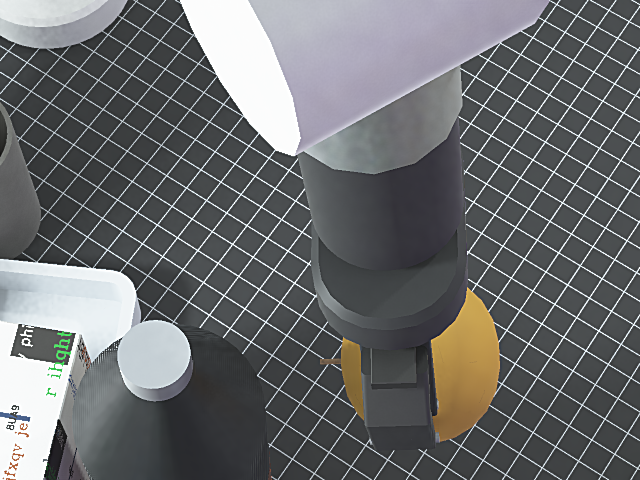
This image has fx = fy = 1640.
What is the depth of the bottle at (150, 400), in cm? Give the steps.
True size: about 8.6 cm
Opposite edges: (74, 400), (264, 400)
Apparent size = 264 - 74 = 190 px
Distance = focal length * true size / apparent size = 1640 * 8.6 / 190 = 74.2 cm
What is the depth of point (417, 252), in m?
0.612
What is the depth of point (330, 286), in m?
0.622
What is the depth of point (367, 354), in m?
0.641
